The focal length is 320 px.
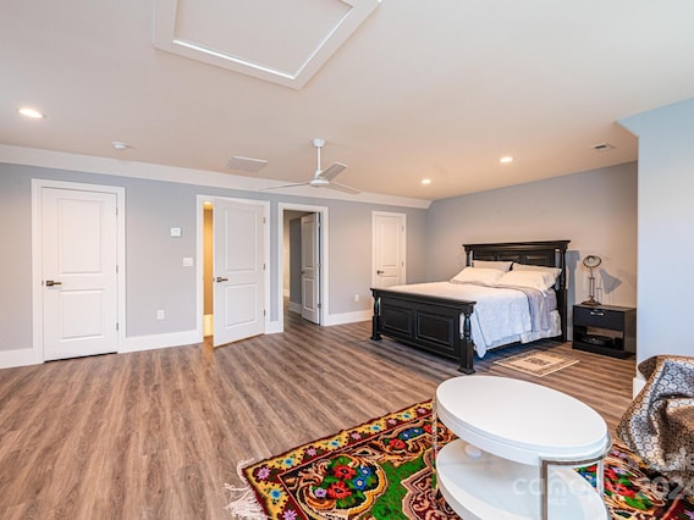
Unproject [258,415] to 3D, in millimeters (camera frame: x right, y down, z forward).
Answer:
(-683, 1192, 2440)

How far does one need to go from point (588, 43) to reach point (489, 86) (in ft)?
1.83

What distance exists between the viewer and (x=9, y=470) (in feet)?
5.75

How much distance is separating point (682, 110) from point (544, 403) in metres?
2.70

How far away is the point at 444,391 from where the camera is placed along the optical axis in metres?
1.72

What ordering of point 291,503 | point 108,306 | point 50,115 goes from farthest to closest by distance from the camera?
point 108,306 → point 50,115 → point 291,503

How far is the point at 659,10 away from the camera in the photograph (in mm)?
1632

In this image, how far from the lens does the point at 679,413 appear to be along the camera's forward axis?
1.73 m

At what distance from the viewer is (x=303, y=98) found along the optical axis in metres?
2.39

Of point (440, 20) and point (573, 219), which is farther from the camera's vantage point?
point (573, 219)

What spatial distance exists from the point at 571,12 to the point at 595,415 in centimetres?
193

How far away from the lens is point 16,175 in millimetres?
3451

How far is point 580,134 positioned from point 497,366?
2523mm

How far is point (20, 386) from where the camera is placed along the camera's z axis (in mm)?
2907

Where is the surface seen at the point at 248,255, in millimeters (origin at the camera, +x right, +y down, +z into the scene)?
(-1463, -64, 4709)

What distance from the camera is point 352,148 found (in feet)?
11.6

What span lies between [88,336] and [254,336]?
2026 mm

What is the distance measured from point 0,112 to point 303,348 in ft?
12.2

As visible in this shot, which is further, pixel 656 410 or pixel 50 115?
pixel 50 115

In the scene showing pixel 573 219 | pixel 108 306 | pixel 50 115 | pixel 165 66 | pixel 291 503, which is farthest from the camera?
pixel 573 219

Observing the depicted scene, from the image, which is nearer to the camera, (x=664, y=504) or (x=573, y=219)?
(x=664, y=504)

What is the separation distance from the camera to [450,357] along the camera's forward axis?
11.9ft

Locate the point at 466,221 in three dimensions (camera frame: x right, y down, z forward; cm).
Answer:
(224, -73, 617)
